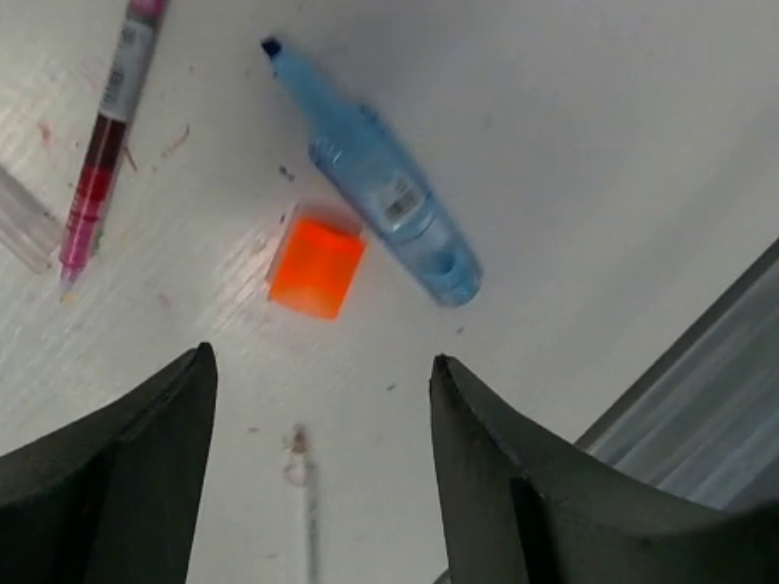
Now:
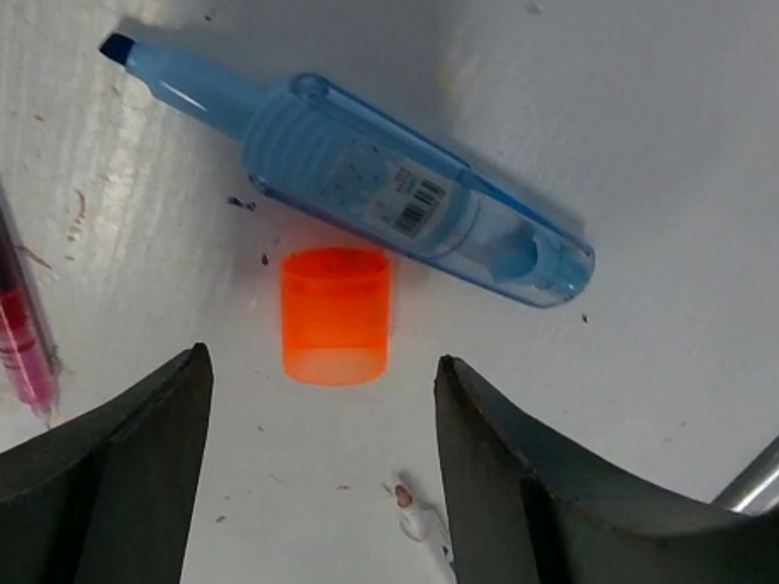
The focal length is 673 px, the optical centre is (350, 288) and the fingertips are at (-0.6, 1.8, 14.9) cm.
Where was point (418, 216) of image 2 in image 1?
[398, 210]
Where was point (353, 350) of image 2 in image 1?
[319, 296]
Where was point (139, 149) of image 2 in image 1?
[242, 114]
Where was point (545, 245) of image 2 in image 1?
[459, 261]
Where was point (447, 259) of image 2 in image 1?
[404, 247]
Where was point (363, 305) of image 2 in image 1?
[339, 266]
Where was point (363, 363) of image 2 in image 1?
[326, 304]
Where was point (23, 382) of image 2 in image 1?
[71, 244]
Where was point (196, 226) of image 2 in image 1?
[249, 177]
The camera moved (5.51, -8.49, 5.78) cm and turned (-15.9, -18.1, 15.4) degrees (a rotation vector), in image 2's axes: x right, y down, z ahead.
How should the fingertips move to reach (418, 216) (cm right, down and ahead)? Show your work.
In image 1: (398, 210)
Lens distortion: small
With the camera's turn undone = (398, 210) rotated by (15.9, 18.1, -15.4) degrees = (581, -48)
Disparity in y = -48 − 216 = -264 px
Pixels from centre = -48 − 288 = -336 px
Depth = (focal length × move down − pixels from centre × move ahead) ÷ disparity = (673 × (-8.49) − (-336) × 5.78) ÷ (-264) = (-5713.77 − (-1942.08)) ÷ (-264) = -3771.69 ÷ (-264) = 14.3 cm
Right of the camera = (x − centre x) × depth ÷ focal length = (418 − 350) × 14.3 ÷ 673 = 1.4 cm
Down from the camera = (y − centre y) × depth ÷ focal length = (216 − 288) × 14.3 ÷ 673 = -1.5 cm
From the fingertips = (right, down, depth) − fingertips = (1.4, -1.5, 14.3) − (-0.6, 1.8, 14.9) = (2.0, -3.3, -0.6) cm
Between the fingers? no
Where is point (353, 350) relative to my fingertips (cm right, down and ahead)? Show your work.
In image 1: (319, 296)
Lens distortion: small
With the camera's turn undone = (319, 296) rotated by (15.9, 18.1, -15.4) degrees = (515, 81)
Disparity in y = 81 − 350 = -269 px
Pixels from centre = 81 − 288 = -207 px
Depth = (focal length × move down − pixels from centre × move ahead) ÷ disparity = (673 × (-8.49) − (-207) × 5.78) ÷ (-269) = (-5713.77 − (-1196.46)) ÷ (-269) = -4517.31 ÷ (-269) = 16.8 cm
Right of the camera = (x − centre x) × depth ÷ focal length = (353 − 350) × 16.8 ÷ 673 = 0.1 cm
Down from the camera = (y − centre y) × depth ÷ focal length = (350 − 288) × 16.8 ÷ 673 = 1.5 cm
From the fingertips = (right, down, depth) − fingertips = (0.1, 1.5, 16.8) − (-0.6, 1.8, 14.9) = (0.7, -0.3, 1.9) cm
Between the fingers? maybe
